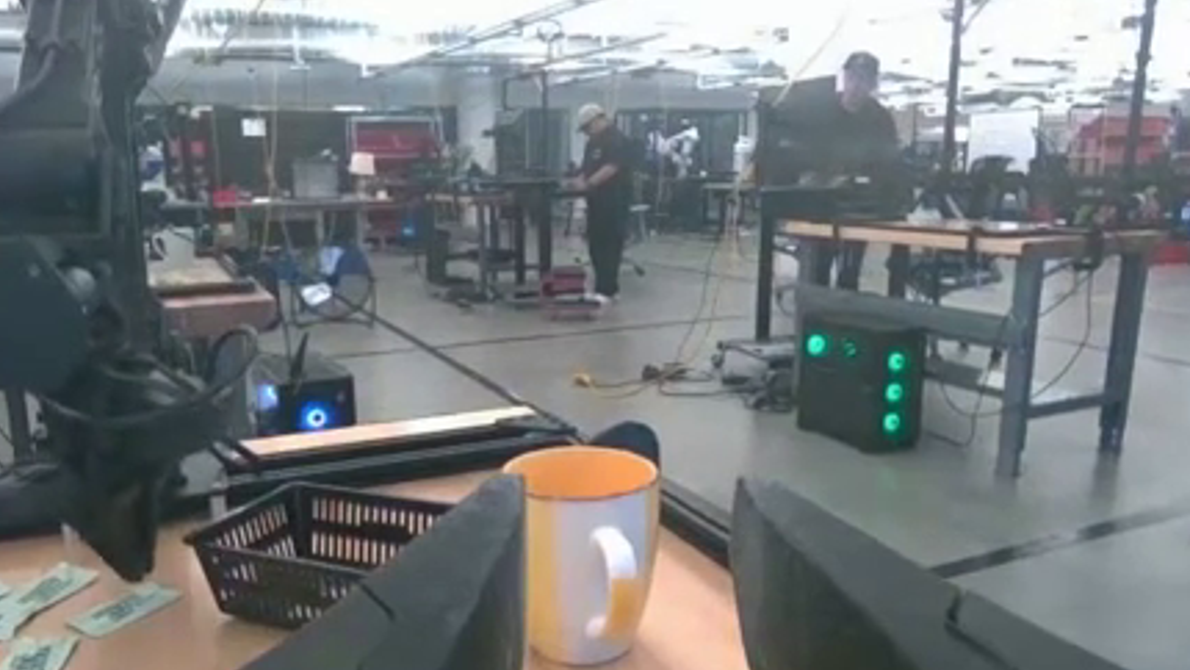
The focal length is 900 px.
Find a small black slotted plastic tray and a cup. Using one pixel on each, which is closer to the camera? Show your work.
Small black slotted plastic tray: pixel (319, 538), depth ≈ 62.9 cm
Cup: pixel (596, 568), depth ≈ 46.4 cm
Comparison: 46.4 < 62.9
Closer to the camera: cup
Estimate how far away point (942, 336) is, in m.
3.270
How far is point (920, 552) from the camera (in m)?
2.475
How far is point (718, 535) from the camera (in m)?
0.624
